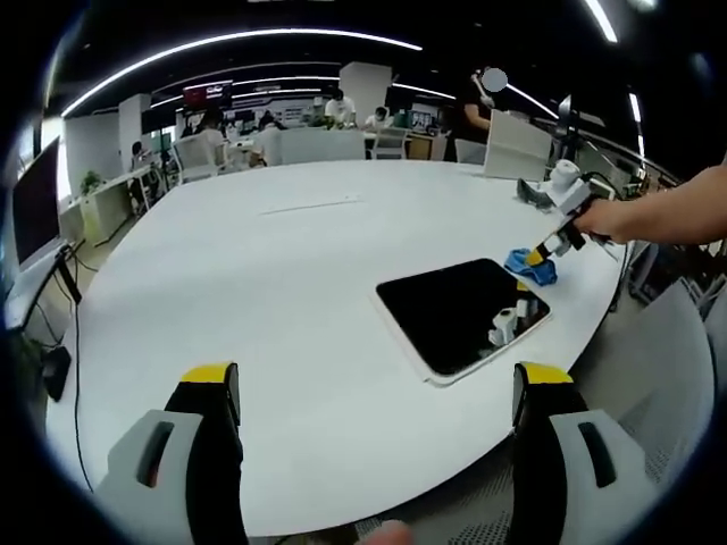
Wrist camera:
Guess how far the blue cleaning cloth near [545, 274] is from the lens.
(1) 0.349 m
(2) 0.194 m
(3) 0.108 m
1
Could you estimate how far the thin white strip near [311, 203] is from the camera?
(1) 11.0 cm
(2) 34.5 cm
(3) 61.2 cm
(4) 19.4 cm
3
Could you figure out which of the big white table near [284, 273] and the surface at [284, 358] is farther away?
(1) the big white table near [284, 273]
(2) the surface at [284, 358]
1
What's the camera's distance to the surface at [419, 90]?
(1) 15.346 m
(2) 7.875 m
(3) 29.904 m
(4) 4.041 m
4
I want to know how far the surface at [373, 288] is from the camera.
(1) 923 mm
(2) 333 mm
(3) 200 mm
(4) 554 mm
2
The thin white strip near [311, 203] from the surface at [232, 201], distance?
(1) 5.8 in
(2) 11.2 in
2
